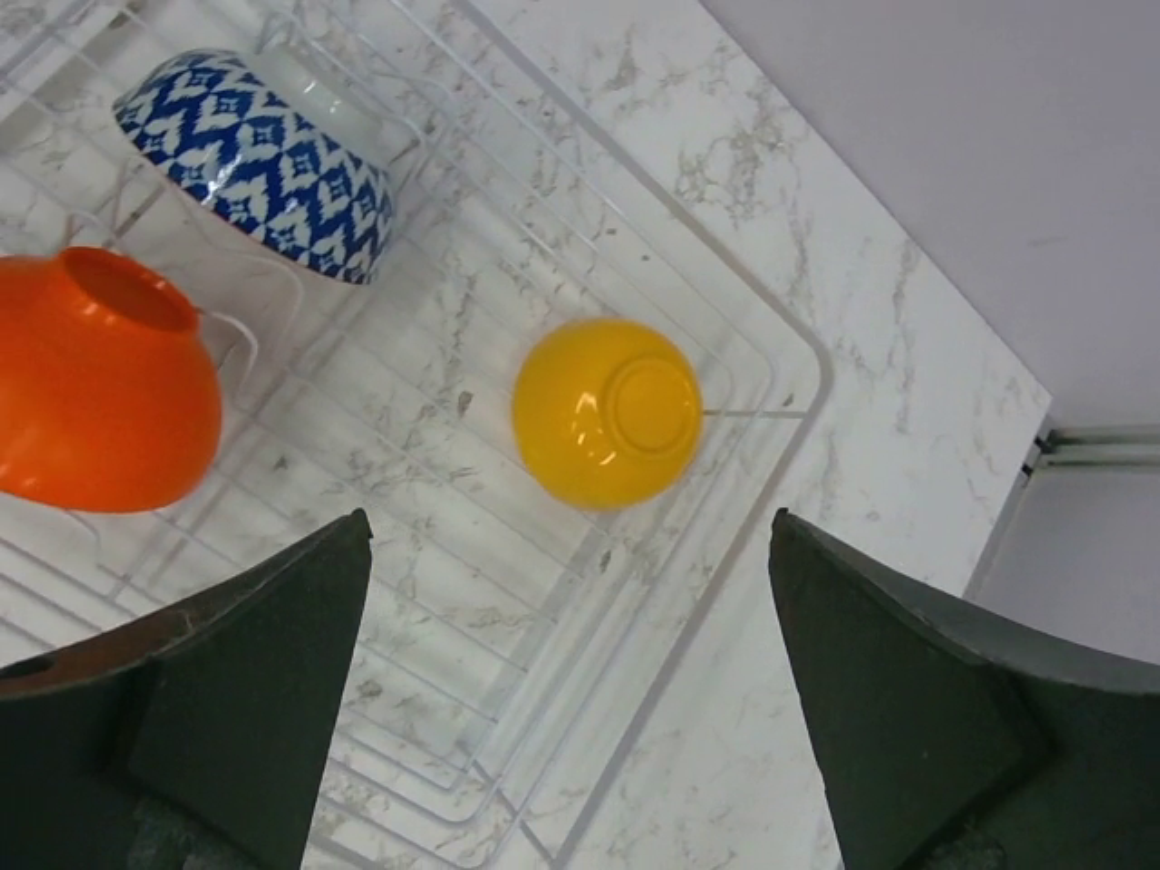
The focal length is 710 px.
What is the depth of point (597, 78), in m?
0.441
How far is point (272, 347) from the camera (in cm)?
36.2
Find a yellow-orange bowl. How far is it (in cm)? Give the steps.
Location: (606, 403)
Endpoints: (607, 319), (607, 508)
Size in the image = 508 - 319 = 189 px
Actual size ≈ 9.9 cm
Distance = focal length · actual size / size in the image = 710 · 9.9 / 189 = 37.2 cm
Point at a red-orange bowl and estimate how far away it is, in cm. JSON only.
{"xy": [111, 394], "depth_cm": 23.3}
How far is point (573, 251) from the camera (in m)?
0.431
